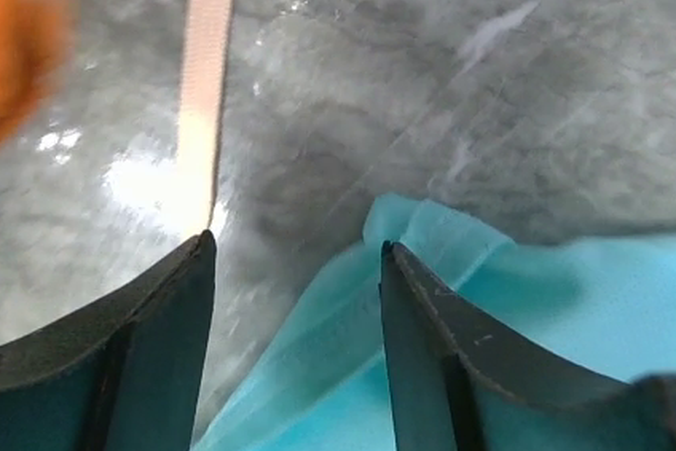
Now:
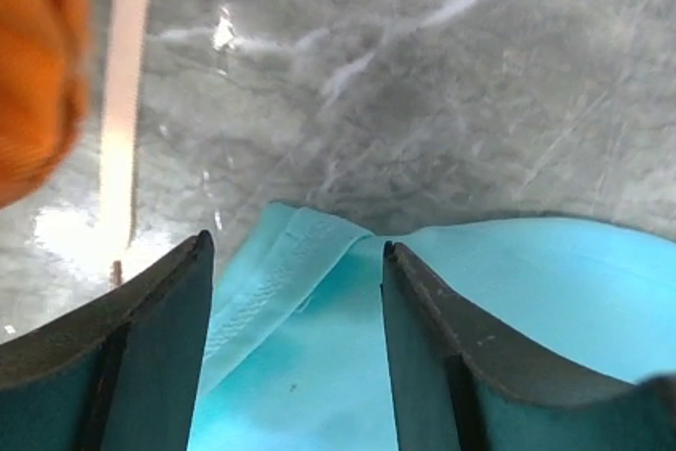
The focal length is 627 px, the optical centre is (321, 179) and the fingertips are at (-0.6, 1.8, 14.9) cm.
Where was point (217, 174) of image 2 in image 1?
[319, 148]
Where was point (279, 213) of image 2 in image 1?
[395, 203]
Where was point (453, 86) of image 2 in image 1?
[634, 54]
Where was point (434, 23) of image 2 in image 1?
out of view
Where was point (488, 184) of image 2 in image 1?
[664, 185]
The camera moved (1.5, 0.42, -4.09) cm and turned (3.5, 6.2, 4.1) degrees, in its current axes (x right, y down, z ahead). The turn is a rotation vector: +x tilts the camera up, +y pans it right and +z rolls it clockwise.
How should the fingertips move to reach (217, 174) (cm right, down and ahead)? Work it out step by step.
In image 1: (319, 148)
Lens distortion: small
Without the rotation = (319, 148) rotated by (-3.5, -6.2, -4.1) degrees = (250, 189)
Disparity in x = 250 − 217 = 33 px
Pixels from centre = 250 − 321 = -71 px
Depth = (focal length × move right − pixels from centre × move ahead) ÷ disparity = (627 × 1.5 − (-71) × (-4.09)) ÷ 33 = (940.5 − 290.39) ÷ 33 = 650.11 ÷ 33 = 19.7 cm
Right of the camera = (x − centre x) × depth ÷ focal length = (217 − 321) × 19.7 ÷ 627 = -3.3 cm
Down from the camera = (y − centre y) × depth ÷ focal length = (174 − 179) × 19.7 ÷ 627 = -0.2 cm
From the fingertips = (right, down, depth) − fingertips = (-3.3, -0.2, 19.7) − (-0.6, 1.8, 14.9) = (-2.7, -2.0, 4.8) cm
Between the fingers? no
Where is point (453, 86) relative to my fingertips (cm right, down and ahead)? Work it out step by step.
In image 1: (634, 54)
Lens distortion: small
Without the rotation = (634, 54) rotated by (-3.5, -6.2, -4.1) degrees = (543, 80)
Disparity in x = 543 − 453 = 90 px
Pixels from centre = 543 − 321 = 222 px
Depth = (focal length × move right − pixels from centre × move ahead) ÷ disparity = (627 × 1.5 − 222 × (-4.09)) ÷ 90 = (940.5 − (-907.98)) ÷ 90 = 1848.48 ÷ 90 = 20.5 cm
Right of the camera = (x − centre x) × depth ÷ focal length = (453 − 321) × 20.5 ÷ 627 = 4.3 cm
Down from the camera = (y − centre y) × depth ÷ focal length = (86 − 179) × 20.5 ÷ 627 = -3.0 cm
From the fingertips = (right, down, depth) − fingertips = (4.3, -3.0, 20.5) − (-0.6, 1.8, 14.9) = (4.9, -4.8, 5.6) cm
Between the fingers? no
